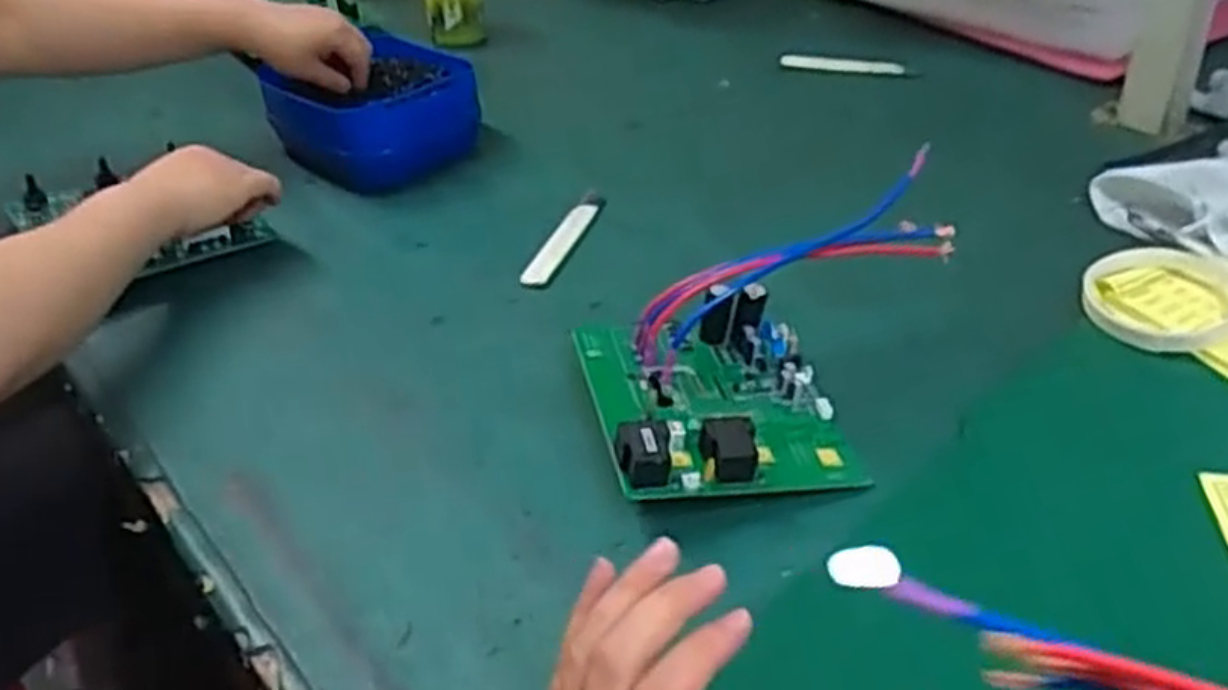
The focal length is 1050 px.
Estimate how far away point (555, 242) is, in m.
0.814
